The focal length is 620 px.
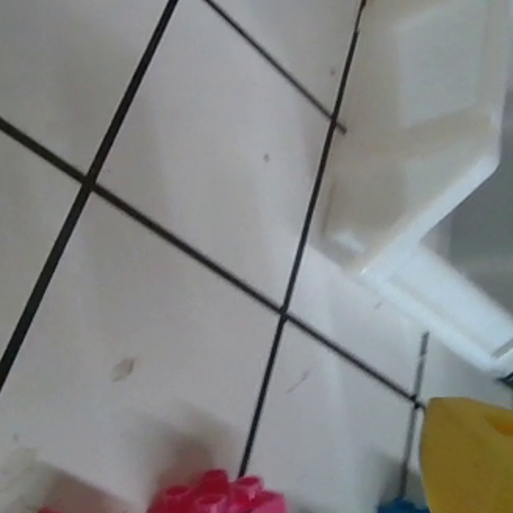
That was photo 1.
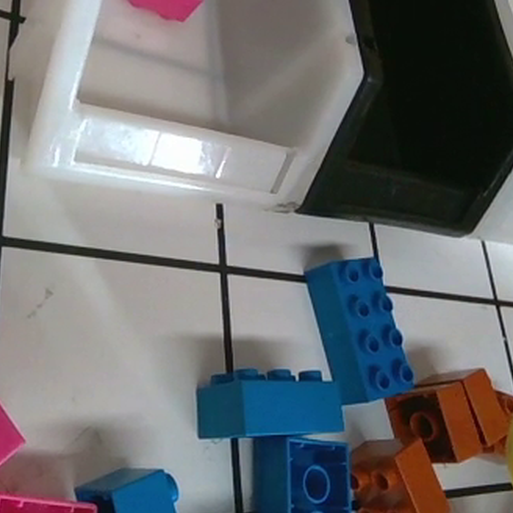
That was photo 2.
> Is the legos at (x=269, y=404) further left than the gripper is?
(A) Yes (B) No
(B) No
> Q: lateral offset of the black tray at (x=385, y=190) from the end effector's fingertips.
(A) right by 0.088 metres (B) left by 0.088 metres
(A) right by 0.088 metres
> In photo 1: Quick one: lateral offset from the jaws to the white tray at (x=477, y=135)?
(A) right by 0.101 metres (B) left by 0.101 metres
(A) right by 0.101 metres
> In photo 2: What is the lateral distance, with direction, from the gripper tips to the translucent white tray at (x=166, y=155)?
left by 0.012 metres
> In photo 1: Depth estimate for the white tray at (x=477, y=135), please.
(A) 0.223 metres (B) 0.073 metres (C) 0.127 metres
(A) 0.223 metres
